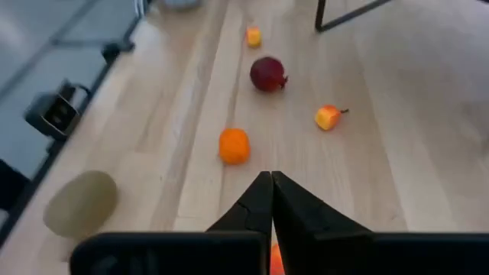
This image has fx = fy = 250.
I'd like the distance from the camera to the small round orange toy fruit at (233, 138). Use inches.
11.2
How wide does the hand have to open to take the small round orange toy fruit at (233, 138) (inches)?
1.3
